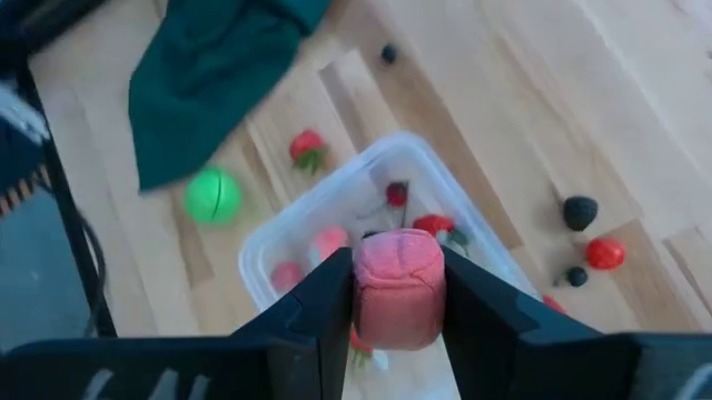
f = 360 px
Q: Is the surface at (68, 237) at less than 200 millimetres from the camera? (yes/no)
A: No.
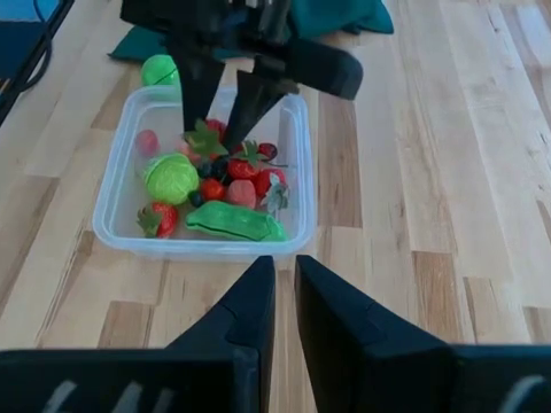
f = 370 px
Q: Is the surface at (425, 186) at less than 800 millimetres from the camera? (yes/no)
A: Yes.
